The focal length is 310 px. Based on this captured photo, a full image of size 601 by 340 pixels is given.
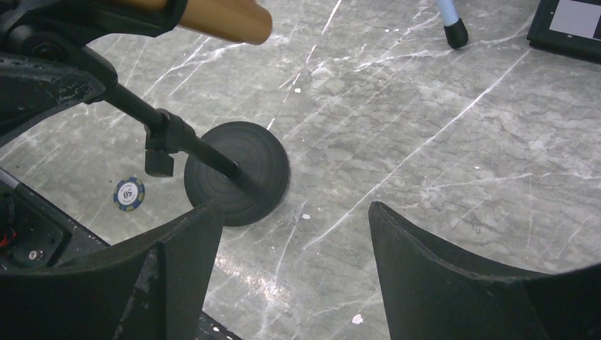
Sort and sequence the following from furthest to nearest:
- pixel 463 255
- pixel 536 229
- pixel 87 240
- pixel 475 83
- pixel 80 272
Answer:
pixel 87 240, pixel 475 83, pixel 536 229, pixel 463 255, pixel 80 272

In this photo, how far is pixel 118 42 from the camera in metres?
0.42

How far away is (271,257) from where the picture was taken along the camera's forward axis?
1.018 ft

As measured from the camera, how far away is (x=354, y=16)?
36.0 centimetres

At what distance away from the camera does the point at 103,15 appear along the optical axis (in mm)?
132

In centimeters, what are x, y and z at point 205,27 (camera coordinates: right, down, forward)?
(-5.2, -7.3, 15.8)

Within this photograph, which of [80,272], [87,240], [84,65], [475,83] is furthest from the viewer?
[87,240]

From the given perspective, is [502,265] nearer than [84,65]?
Yes

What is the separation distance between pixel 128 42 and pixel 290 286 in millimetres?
389

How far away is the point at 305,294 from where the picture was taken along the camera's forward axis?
0.29 m

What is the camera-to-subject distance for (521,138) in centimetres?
29.1

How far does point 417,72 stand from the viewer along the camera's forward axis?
328 mm

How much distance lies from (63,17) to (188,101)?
0.25 m

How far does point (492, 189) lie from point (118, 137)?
42.6 centimetres

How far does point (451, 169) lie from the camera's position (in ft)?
0.97

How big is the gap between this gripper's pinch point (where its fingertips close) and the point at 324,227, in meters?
0.17

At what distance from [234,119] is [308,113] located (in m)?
0.09

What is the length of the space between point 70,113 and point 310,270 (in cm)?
38.2

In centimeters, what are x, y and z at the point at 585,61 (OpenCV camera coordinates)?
(27.2, -10.4, 29.7)

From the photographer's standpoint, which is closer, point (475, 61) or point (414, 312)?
point (414, 312)

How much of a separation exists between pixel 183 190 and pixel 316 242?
0.536 feet

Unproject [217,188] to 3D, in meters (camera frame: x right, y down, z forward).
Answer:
(-0.095, 0.021, 0.328)

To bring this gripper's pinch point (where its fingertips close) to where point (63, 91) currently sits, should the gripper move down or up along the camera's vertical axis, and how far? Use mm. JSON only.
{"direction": "up", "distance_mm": 51}

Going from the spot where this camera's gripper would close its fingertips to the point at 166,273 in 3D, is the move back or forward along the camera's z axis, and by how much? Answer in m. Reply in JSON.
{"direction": "back", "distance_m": 0.058}

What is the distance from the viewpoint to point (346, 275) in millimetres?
292

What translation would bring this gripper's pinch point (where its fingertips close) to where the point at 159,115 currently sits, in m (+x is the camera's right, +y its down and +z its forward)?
(-0.088, -0.052, 0.046)
